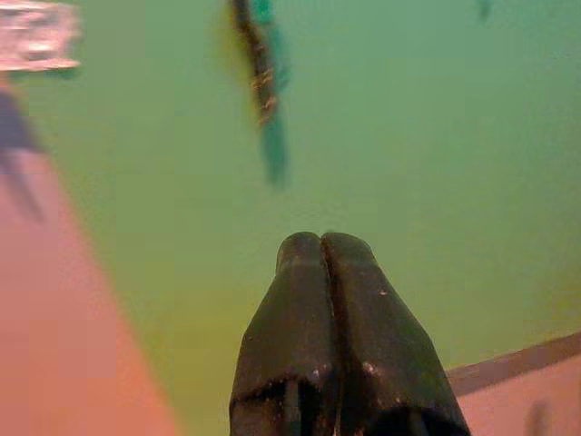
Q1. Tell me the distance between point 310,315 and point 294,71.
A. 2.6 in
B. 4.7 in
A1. B.

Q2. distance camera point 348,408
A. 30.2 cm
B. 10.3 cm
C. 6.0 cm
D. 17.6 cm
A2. C.

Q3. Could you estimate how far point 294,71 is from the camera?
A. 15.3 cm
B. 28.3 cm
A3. A.

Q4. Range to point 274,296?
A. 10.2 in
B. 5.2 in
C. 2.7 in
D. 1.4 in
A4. C.

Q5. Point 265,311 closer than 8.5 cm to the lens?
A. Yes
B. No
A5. A.

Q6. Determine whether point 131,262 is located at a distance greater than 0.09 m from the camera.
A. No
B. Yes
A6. B.

